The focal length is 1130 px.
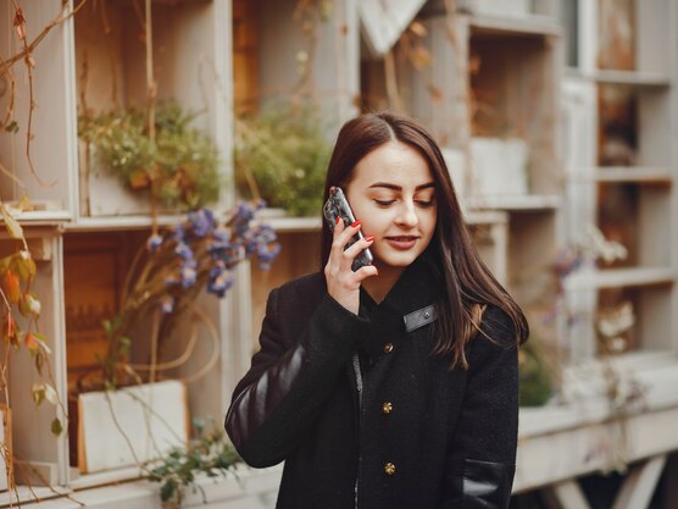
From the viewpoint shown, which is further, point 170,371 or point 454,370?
point 170,371

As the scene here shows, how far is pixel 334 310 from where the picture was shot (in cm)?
190

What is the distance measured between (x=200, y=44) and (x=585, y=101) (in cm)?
214

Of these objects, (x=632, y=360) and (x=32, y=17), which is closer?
(x=32, y=17)

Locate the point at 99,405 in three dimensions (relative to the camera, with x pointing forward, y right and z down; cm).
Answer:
(265, -56, 35)

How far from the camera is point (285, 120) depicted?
330 centimetres

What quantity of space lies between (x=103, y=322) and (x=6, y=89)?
61cm

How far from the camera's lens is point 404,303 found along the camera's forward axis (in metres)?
2.01

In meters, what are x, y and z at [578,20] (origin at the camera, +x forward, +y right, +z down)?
(4.57, 0.97, -0.95)

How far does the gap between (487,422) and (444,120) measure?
1985mm

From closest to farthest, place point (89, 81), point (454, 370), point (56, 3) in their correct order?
point (454, 370)
point (56, 3)
point (89, 81)

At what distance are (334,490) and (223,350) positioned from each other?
0.99m

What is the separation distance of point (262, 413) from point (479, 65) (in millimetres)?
2695

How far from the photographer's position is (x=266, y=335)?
2.10m

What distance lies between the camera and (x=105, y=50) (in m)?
2.99

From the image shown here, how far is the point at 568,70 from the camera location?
4.47m

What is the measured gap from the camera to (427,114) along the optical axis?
3842 millimetres

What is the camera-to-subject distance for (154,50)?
303 centimetres

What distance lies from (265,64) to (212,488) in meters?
1.42

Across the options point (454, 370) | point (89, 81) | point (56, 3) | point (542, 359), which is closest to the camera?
point (454, 370)

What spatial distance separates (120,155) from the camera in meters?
2.66

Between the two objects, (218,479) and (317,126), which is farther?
(317,126)

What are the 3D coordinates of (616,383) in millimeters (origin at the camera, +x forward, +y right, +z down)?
(3930, 970, 452)
